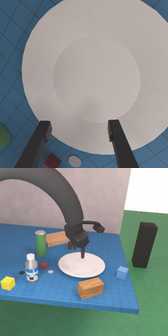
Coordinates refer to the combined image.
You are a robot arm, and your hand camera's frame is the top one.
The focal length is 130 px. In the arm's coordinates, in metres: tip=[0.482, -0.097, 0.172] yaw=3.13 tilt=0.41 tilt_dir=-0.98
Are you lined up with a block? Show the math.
Block: pixel (52, 162)
Where the gripper would land: (94, 98)
Offset right in the picture ≈ -0.079 m
Offset up in the picture ≈ -0.124 m
Picture right, in the arm's axes = (cos(yaw), sin(yaw)) = (cos(3.13), sin(3.13)) = (-1.000, 0.012)
Picture up, in the arm's axes = (-sin(yaw), cos(yaw)) = (-0.012, -1.000)
Move = offset right × picture right + offset up × picture up = -0.079 × (-1.000, 0.012) + (-0.124) × (-0.012, -1.000) = (0.080, 0.123) m
New position = tip + move = (0.482, -0.097) + (0.080, 0.123) = (0.562, 0.026) m
Length of the move = √(0.080² + 0.123²) = 0.147 m
Lined up (within 0.02 m)? 0.147 ≥ 0.02, so no
